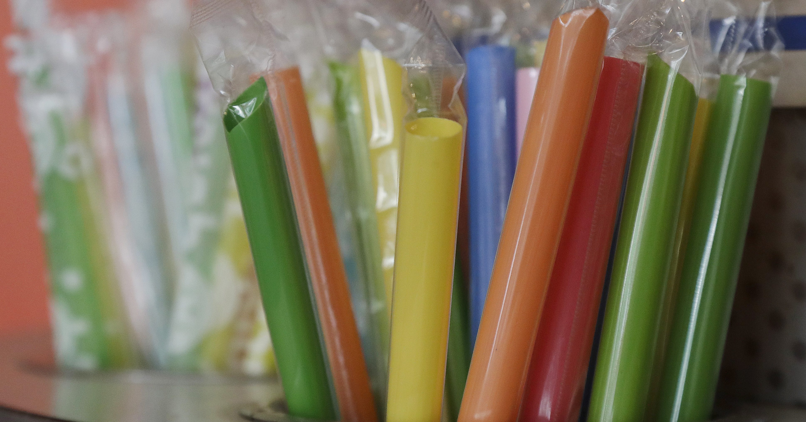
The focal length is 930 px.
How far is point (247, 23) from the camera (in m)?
0.211
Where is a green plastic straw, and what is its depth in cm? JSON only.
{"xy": [363, 214], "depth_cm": 23.9}
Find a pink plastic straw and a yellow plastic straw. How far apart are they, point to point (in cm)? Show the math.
Pink plastic straw: pixel (524, 101), depth ≈ 22.7 cm
Yellow plastic straw: pixel (383, 145), depth ≈ 22.5 cm
Offset in the image plane ≈ 3.6 cm
Depth offset = 22.7 - 22.5 = 0.2 cm
Straight-line distance = √(offset in the image plane² + depth offset²) = √(3.6² + 0.2²) = 3.6 cm
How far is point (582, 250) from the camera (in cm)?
19.6
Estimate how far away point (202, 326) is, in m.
0.283
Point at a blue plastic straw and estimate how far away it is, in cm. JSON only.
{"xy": [488, 161], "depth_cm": 22.1}
